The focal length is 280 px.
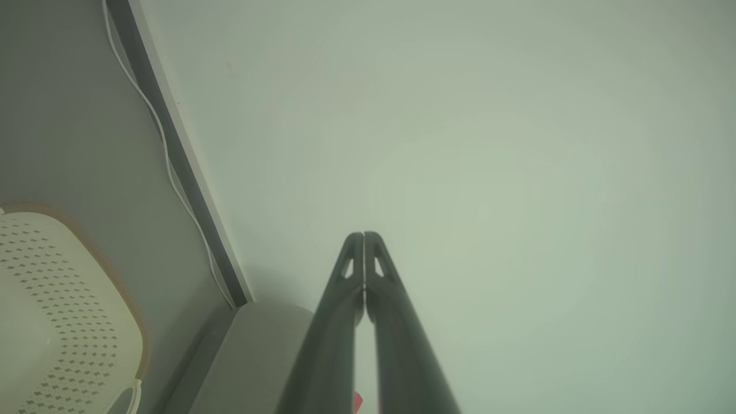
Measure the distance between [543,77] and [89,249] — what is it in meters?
0.793

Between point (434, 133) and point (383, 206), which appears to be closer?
point (434, 133)

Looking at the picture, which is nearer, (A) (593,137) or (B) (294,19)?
(B) (294,19)

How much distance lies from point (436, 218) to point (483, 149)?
205mm

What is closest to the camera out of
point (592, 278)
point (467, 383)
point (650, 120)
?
point (650, 120)

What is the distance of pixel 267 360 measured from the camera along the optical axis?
62.4cm

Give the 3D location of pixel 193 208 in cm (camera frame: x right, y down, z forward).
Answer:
(-47.5, -3.2, 73.3)

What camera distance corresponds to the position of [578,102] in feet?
1.855

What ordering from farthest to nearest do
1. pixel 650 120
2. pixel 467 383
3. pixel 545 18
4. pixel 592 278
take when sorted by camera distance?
pixel 467 383 > pixel 592 278 > pixel 650 120 > pixel 545 18

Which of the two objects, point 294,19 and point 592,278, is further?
point 592,278

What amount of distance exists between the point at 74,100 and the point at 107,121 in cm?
6.5

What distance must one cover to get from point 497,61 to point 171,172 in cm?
77.0

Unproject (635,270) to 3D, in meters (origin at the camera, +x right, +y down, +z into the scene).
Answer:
(0.745, 0.142, 0.763)

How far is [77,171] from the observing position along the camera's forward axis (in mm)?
446

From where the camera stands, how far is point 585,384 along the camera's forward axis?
103.6 centimetres

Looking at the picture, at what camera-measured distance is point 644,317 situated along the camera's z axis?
0.845 m

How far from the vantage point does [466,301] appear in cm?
87.7

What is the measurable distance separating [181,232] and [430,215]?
640 mm

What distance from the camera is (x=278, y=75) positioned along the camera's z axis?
573mm

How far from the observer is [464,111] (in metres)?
0.592

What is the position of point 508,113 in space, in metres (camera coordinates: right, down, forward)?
(0.290, -0.227, 0.589)

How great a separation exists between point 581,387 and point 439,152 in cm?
112.2

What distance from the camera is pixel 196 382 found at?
597 millimetres
